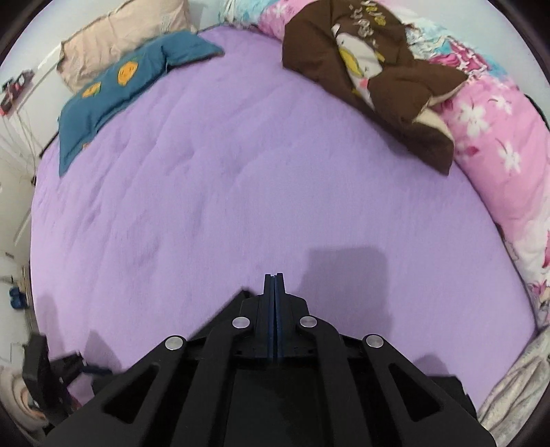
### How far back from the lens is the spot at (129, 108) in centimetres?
43.9 cm

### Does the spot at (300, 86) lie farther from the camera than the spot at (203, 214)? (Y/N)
Y

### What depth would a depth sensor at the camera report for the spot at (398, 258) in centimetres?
22.9 cm

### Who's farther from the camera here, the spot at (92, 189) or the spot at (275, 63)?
the spot at (275, 63)

